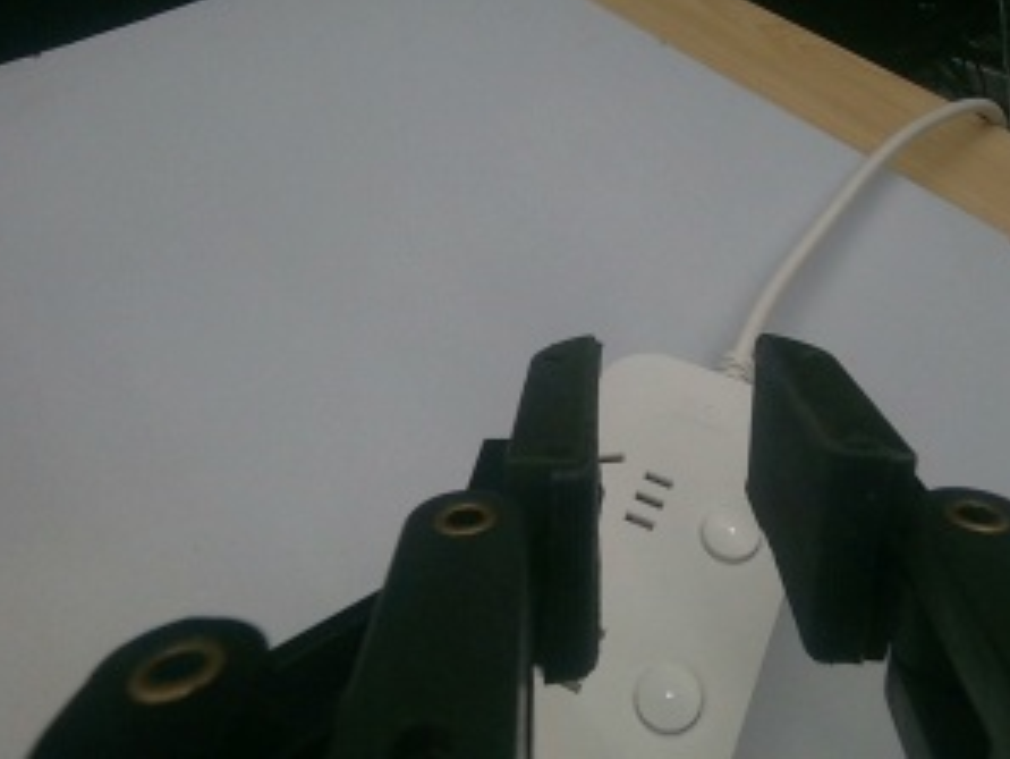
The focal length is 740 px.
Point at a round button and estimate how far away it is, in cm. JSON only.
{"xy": [664, 692], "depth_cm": 16.0}
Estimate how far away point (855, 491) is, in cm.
7.2
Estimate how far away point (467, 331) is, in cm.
26.3
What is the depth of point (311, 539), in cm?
21.4
